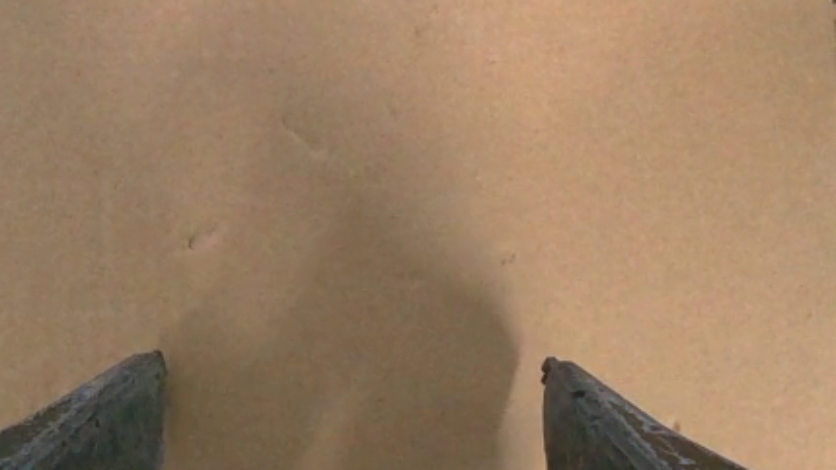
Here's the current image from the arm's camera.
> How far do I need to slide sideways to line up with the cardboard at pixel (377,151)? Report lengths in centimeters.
right by 0.3
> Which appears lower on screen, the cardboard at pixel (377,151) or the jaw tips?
the jaw tips
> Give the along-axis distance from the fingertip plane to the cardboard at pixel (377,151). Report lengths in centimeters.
3.6
